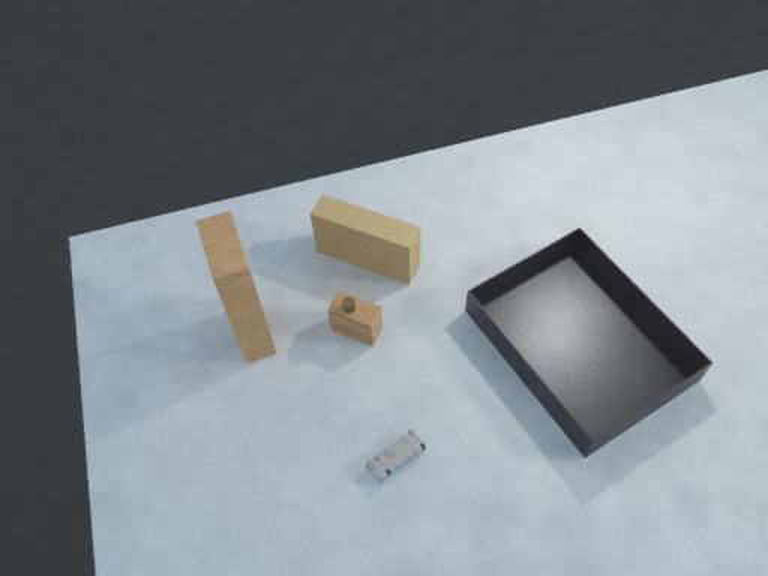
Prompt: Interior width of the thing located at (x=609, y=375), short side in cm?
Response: approx. 19 centimetres

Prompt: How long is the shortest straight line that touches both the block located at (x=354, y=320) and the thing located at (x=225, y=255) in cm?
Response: approx. 8 centimetres

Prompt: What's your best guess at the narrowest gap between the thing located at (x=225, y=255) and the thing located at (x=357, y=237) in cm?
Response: approx. 12 centimetres

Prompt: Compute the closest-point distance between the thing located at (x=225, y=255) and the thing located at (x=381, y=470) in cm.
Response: approx. 21 centimetres

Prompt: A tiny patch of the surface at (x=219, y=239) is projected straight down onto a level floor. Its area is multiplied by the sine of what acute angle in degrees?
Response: approx. 90 deg

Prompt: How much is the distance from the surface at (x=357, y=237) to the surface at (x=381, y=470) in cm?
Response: approx. 32 centimetres

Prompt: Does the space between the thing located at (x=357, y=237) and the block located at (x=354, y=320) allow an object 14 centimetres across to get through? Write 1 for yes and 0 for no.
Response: 0

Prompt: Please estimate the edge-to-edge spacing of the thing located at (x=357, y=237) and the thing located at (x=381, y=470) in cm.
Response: approx. 23 centimetres

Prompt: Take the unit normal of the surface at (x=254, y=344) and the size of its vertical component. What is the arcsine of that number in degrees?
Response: approx. 0 deg

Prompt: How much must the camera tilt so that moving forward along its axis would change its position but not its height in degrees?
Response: approx. 57 deg

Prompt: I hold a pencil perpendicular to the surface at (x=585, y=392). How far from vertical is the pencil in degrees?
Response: approx. 0 deg

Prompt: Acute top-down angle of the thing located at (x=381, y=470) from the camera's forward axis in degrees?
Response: approx. 56 deg

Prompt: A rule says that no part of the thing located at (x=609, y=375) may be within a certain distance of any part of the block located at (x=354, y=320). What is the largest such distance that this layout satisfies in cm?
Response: approx. 12 centimetres

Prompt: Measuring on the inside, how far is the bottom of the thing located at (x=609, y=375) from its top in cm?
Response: approx. 5 centimetres

